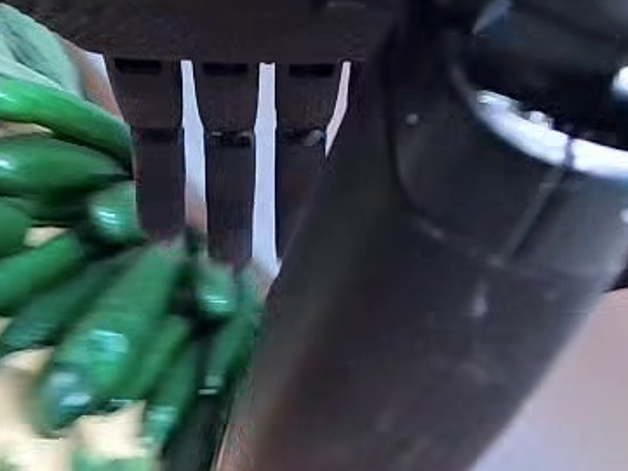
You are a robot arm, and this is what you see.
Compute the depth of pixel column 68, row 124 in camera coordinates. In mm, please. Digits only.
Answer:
351
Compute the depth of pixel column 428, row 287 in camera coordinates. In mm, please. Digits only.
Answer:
54
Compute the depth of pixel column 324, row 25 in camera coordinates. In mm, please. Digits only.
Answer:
63
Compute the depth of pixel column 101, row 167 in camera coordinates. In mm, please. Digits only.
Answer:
380
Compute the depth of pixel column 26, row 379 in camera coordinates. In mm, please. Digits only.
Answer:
277
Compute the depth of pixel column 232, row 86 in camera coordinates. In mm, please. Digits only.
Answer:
113
